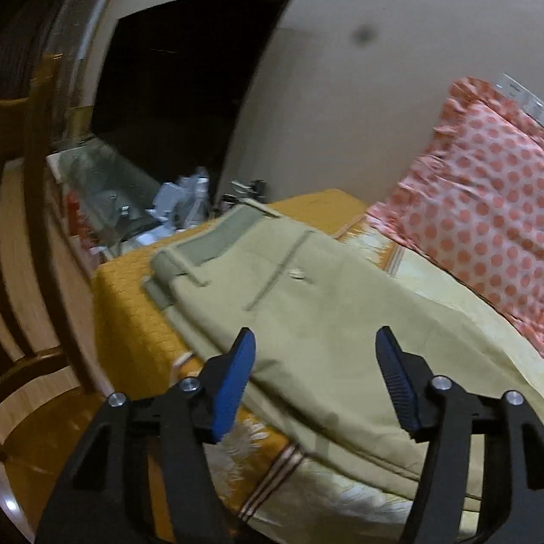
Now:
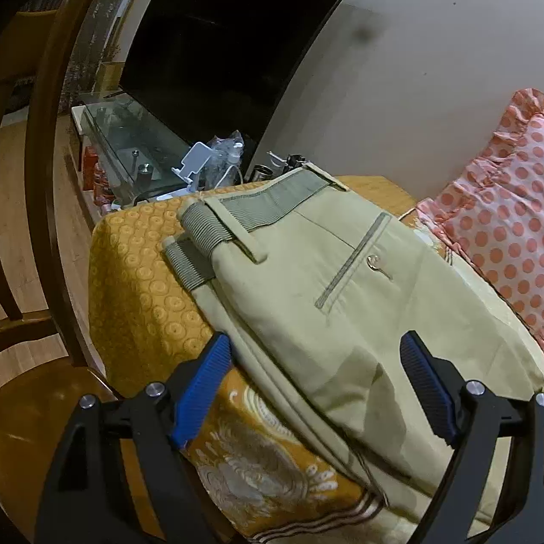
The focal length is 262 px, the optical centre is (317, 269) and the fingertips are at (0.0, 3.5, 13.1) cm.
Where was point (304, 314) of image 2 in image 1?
[238, 318]
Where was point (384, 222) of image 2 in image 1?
[308, 238]
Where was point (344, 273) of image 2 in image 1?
[269, 284]
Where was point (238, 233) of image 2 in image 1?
[188, 268]
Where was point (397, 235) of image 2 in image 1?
[320, 247]
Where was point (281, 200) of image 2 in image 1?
[223, 237]
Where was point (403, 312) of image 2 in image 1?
[325, 308]
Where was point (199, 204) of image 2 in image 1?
[161, 253]
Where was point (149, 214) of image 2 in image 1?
[131, 261]
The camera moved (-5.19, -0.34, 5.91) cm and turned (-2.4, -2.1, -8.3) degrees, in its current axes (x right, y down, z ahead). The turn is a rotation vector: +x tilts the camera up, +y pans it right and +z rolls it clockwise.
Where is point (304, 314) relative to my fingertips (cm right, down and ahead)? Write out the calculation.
Match in image 1: (238, 318)
Lens distortion: too large to triangulate
Estimated depth ≈ 13.0 cm
Right of the camera = (x - centre x) · depth / focal length = (304 - 317) · 13.0 / 262 = -0.6 cm
Down from the camera = (y - centre y) · depth / focal length = (314 - 269) · 13.0 / 262 = 2.2 cm
Offset = (right, down, depth) - fingertips = (-0.6, 2.2, 13.0) - (0.0, 3.5, 13.1) = (-0.6, -1.3, -0.1) cm
Is that point where the fingertips would close? maybe
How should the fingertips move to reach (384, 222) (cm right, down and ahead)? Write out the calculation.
Match in image 1: (308, 238)
Lens distortion: small
Corrected for the turn = (308, 238) rotated by (2.4, 2.1, 8.3) degrees = (323, 227)
Shift in x = 323 - 384 = -61 px
Pixels from centre = 323 - 317 = 6 px
Depth = (focal length · move right - pixels from centre · move ahead) / shift = (262 · (-5.19) - 6 · 5.91) / (-61) = (-1359.78 - 35.46) / (-61) = -1395.24 / (-61) = 22.9 cm
Right of the camera ≈ 6.1 cm
Down from the camera ≈ -4.3 cm
Offset = (right, down, depth) - fingertips = (6.1, -4.3, 22.9) - (0.0, 3.5, 13.1) = (6.1, -7.8, 9.8) cm
Is that point where the fingertips would close? no
